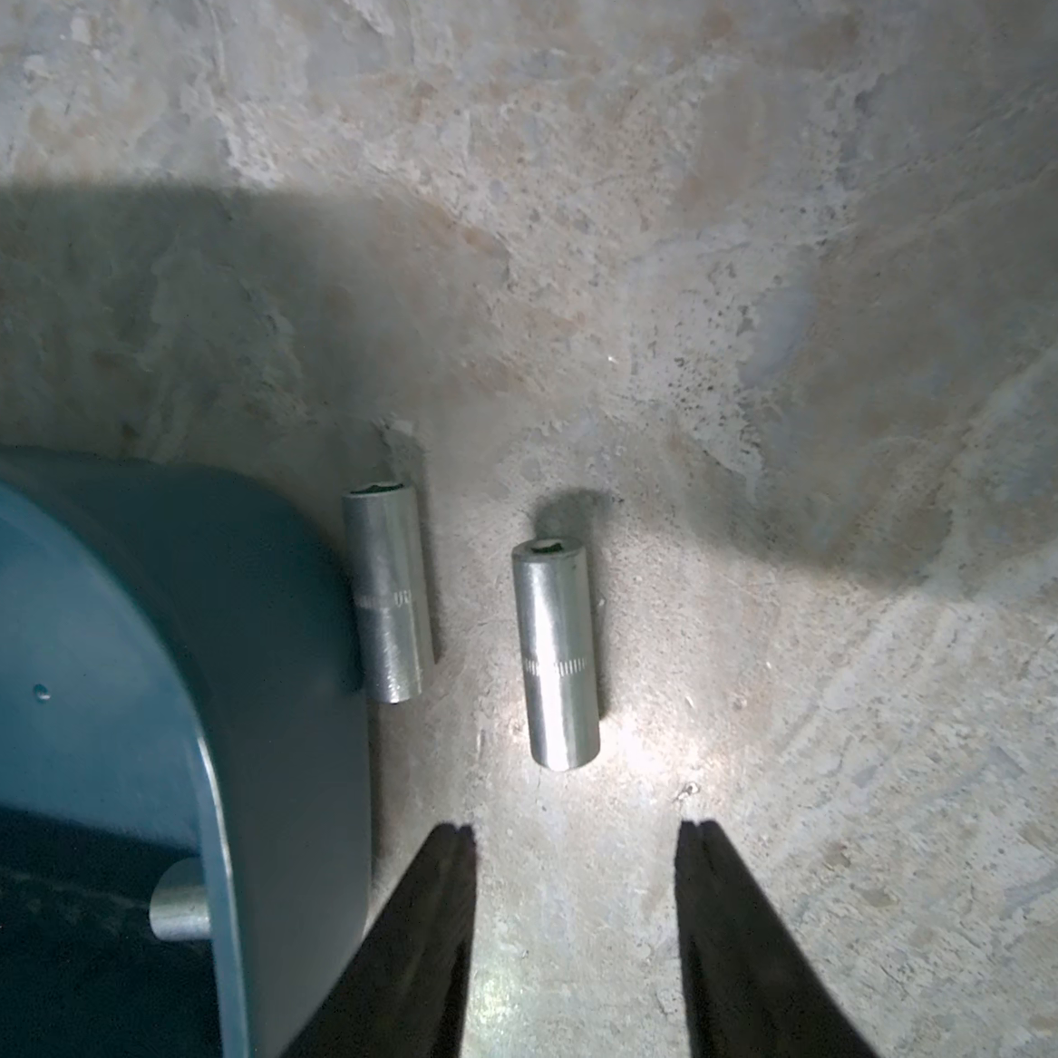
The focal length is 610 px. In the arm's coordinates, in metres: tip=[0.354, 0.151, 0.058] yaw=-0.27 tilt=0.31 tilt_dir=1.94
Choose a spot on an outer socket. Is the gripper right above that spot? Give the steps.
Outer socket: at (553, 587)
Going straight down, the gripper lands at: (599, 707)
Gap right in the image ≈ -0.009 m
Gap up in the image ≈ 0.026 m
Image right, in the arm's axes = (cos(yaw), sin(yaw)) = (cos(-0.27), sin(-0.27)) = (0.964, -0.267)
Image up, in the arm's axes = (-sin(yaw), cos(yaw)) = (0.267, 0.964)
Move = gap right * image right + gap up * image up = -0.009 * (0.964, -0.267) + 0.026 * (0.267, 0.964) = (-0.002, 0.027) m
New position = tip + move = (0.354, 0.151) + (-0.002, 0.027) = (0.352, 0.178) m
Distance to move = sqrt((-0.002)^2 + 0.027^2) = 0.027 m
Lined up (within 0.02 m)? 0.027 >= 0.02, so no
